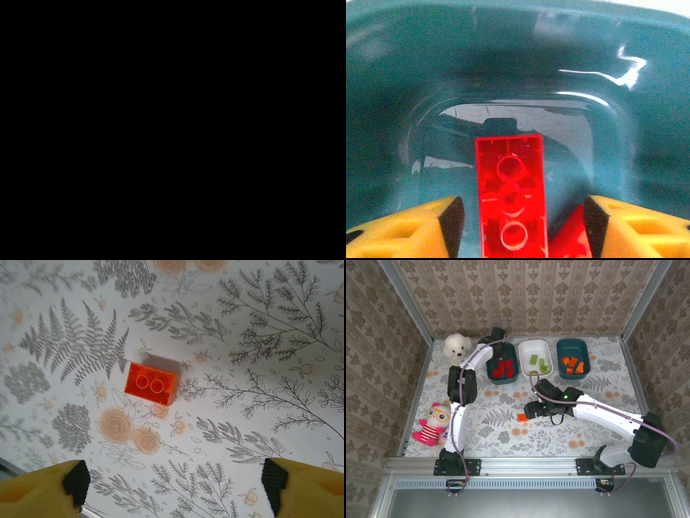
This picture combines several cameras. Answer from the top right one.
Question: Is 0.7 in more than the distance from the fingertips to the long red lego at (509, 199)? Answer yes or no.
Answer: yes

